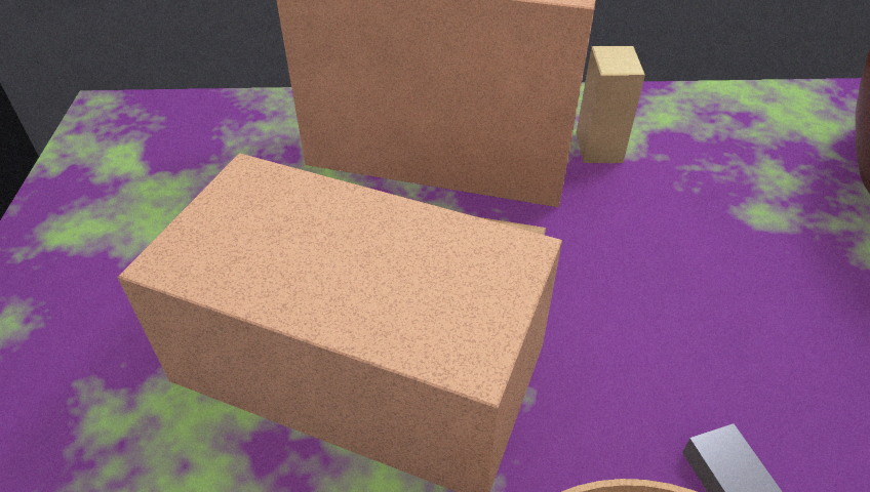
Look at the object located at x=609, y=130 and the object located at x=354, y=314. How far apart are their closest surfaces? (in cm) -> 16.9 cm.
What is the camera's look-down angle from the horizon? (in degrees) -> 45 deg.
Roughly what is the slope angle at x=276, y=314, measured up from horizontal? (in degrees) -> 0 deg.
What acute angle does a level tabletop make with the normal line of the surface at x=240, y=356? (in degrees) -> 0 deg.
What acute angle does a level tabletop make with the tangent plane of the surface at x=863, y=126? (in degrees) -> 75 deg.
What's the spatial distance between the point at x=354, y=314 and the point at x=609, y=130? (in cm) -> 26.5 cm.
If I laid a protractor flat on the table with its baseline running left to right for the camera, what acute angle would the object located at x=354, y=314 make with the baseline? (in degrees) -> 22 deg.
